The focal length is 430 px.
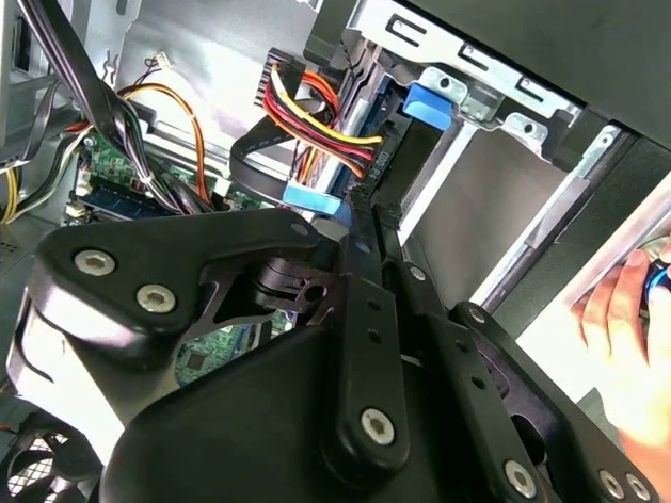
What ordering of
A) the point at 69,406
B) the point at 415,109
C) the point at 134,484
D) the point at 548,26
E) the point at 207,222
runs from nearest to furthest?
the point at 134,484
the point at 69,406
the point at 207,222
the point at 548,26
the point at 415,109

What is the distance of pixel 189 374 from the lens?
0.411m

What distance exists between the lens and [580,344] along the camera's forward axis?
398mm

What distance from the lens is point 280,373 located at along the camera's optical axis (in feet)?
0.247

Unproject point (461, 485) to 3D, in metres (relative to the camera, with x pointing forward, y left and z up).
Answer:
(0.068, -0.020, -0.038)

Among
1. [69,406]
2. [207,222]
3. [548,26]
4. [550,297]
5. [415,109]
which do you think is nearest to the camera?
[69,406]

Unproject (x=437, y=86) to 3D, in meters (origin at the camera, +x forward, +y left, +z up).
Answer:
(0.144, -0.035, 0.056)

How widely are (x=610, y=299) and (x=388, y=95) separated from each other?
1.021ft

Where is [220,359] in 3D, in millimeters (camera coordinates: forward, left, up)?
(404, 110, -103)

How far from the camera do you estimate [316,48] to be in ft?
0.420

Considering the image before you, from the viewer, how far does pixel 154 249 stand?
8.0cm

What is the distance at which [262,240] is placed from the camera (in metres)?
0.099

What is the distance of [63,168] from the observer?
0.300 m

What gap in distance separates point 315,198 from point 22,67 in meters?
0.252

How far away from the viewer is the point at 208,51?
11.00 inches

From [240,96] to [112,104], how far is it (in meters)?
0.104

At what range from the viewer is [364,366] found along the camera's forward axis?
0.074 m

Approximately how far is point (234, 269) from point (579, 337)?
0.399 meters

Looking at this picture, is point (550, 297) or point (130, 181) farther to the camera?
point (130, 181)

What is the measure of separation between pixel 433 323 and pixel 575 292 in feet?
1.160

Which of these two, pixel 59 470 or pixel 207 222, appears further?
pixel 59 470

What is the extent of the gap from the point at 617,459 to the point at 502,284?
95 millimetres

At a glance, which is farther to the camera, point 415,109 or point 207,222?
point 415,109
